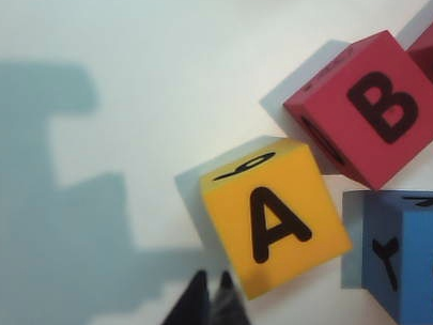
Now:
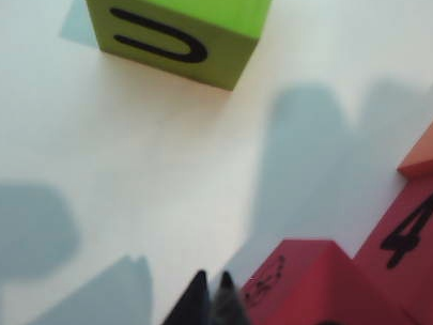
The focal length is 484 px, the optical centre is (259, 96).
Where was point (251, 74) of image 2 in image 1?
out of view
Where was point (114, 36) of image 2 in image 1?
out of view
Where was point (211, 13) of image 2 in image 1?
out of view
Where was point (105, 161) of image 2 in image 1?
out of view
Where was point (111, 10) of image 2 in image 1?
out of view
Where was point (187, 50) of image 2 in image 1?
out of view
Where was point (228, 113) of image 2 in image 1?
out of view
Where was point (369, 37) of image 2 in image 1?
out of view
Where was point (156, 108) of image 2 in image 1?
out of view
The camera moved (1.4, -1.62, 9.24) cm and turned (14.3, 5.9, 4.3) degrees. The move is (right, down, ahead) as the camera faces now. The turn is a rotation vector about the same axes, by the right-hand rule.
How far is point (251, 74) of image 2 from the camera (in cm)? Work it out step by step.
Match in image 1: out of view, so can't triangulate
Depth by eye ≈ 19.0 cm
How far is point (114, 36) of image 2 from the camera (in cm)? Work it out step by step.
Match in image 1: out of view, so can't triangulate
Depth by eye ≈ 16.5 cm
